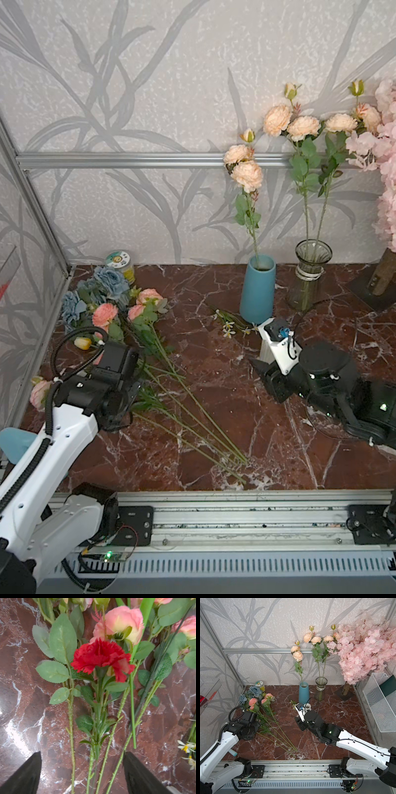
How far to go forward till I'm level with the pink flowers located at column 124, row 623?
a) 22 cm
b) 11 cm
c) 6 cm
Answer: b
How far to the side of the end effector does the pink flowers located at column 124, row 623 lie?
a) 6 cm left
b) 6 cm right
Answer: b
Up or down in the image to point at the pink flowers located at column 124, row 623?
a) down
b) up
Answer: b
